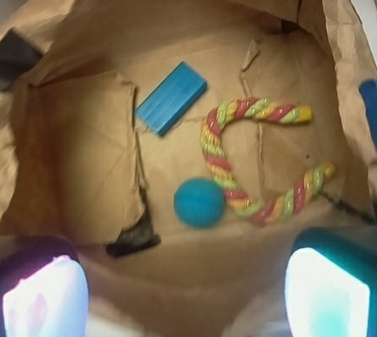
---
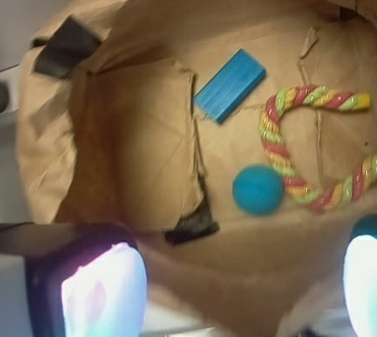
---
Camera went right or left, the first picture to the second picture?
left
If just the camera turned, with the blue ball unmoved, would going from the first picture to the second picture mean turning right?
no
